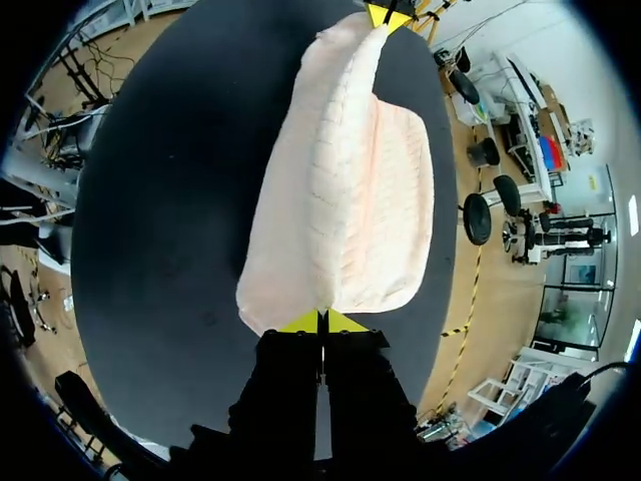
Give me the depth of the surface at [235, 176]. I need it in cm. 24.3 cm
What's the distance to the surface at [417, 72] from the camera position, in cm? 35.4 cm
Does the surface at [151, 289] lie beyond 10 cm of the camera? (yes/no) yes
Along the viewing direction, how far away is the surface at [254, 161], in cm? 25.2 cm
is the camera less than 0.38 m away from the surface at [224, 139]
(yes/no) yes
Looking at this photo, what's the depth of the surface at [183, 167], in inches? 8.7 in
